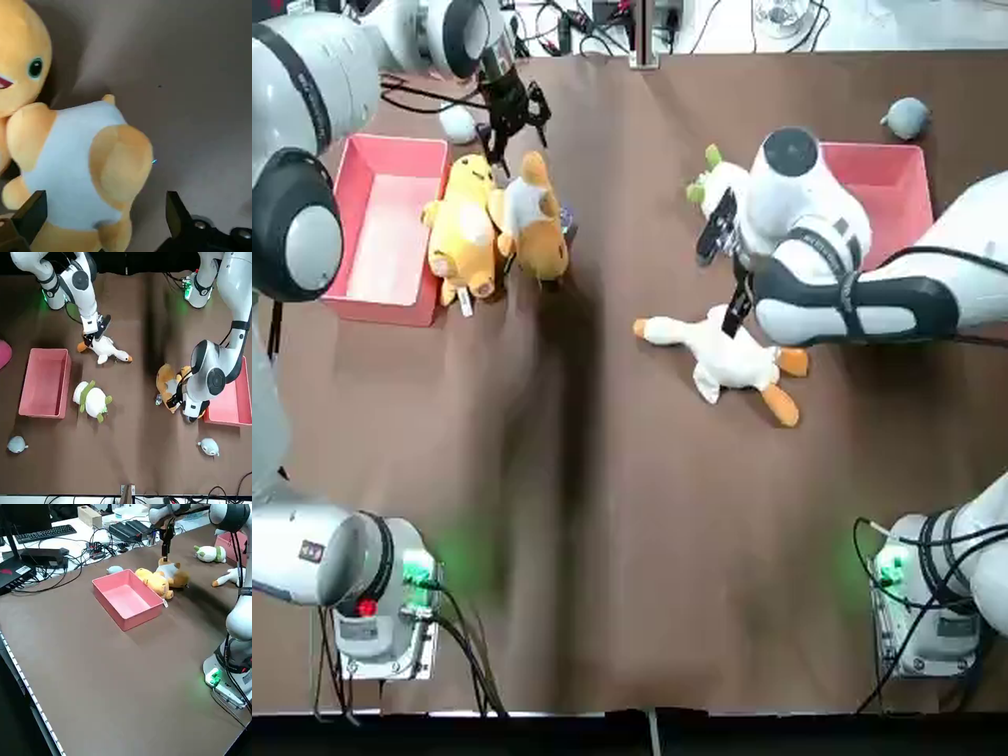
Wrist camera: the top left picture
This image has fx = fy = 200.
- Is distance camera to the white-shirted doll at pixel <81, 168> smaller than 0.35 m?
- Yes
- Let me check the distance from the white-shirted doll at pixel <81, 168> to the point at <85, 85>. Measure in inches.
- 5.0 in
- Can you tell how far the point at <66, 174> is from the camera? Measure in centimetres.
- 18.9 cm
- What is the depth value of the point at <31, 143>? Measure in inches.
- 7.6 in
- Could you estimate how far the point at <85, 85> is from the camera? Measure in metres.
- 0.269 m
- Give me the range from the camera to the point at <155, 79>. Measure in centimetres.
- 27.3 cm
